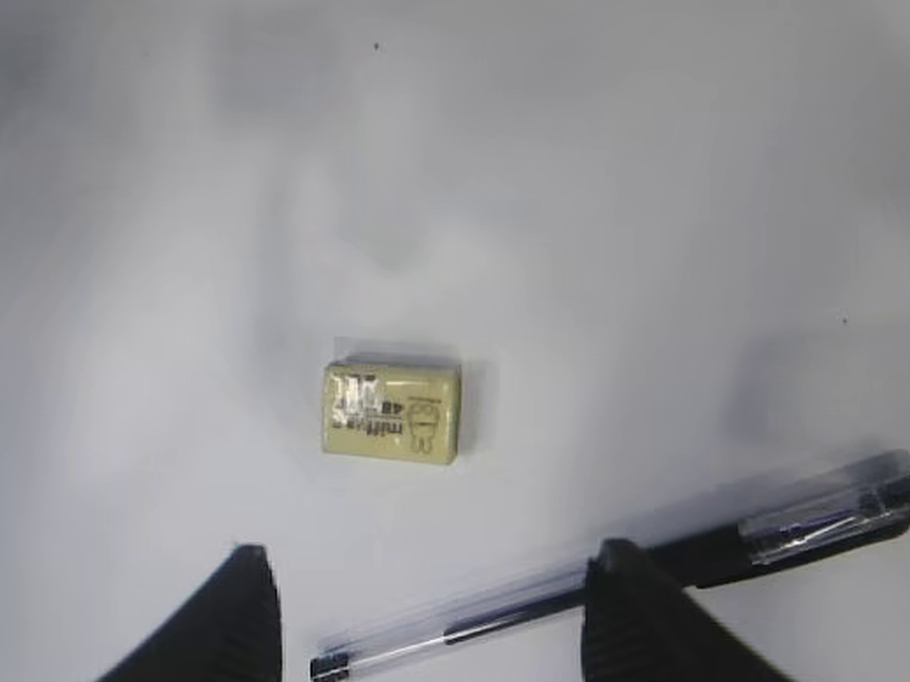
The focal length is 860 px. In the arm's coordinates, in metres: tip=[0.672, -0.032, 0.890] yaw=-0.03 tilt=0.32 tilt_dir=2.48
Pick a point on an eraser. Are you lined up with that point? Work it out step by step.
Eraser: pixel (395, 407)
Where the gripper would land: (520, 399)
Offset right in the image ≈ -0.029 m
Offset up in the image ≈ -0.001 m
Image right, in the arm's axes = (cos(yaw), sin(yaw)) = (cos(-0.03), sin(-0.03)) = (1.000, -0.030)
Image up, in the arm's axes = (-sin(yaw), cos(yaw)) = (0.030, 1.000)
Move = offset right · image right + offset up · image up = -0.029 · (1.000, -0.030) + (-0.001) · (0.030, 1.000) = (-0.029, 0.000) m
Target = tip + move = (0.672, -0.032) + (-0.029, 0.000) = (0.643, -0.032) m
Distance to move = √((-0.029)² + 0.000²) = 0.029 m
Lined up (within 0.02 m)? 0.029 ≥ 0.02, so no
